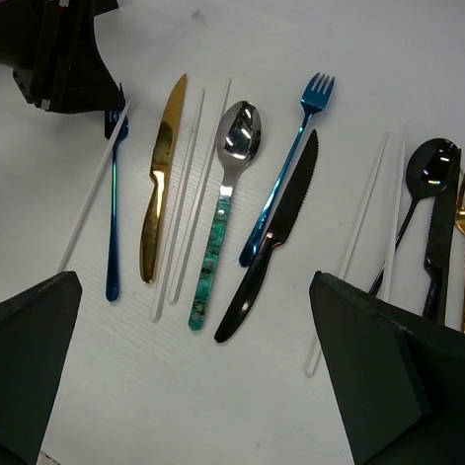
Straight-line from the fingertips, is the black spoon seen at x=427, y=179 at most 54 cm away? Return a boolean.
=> true
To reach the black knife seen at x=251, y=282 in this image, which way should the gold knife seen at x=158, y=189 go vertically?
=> down
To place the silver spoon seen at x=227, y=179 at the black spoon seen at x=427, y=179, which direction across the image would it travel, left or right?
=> right
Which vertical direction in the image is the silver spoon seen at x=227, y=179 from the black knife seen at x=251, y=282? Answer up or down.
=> up
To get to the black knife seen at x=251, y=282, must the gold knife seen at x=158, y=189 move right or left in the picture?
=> right
